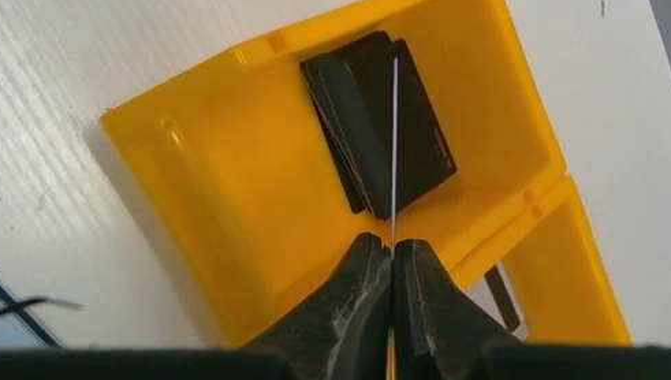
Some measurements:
Please identify which of point (175,145) and point (226,38) is nearest the camera.
point (175,145)
What depth does the camera see point (394,185) at?
313 millimeters
Can you estimate how far point (226,38) is from point (353,45)?
66 millimeters
Give the depth of point (560,313) relative to the camera.
334 millimeters
So how far away from us is point (77,71) in this picture?
253 millimeters
Find the distance between point (353,45) and the camera.
309 millimeters
In this picture, how far from the camera is point (328,196)?
309 millimeters
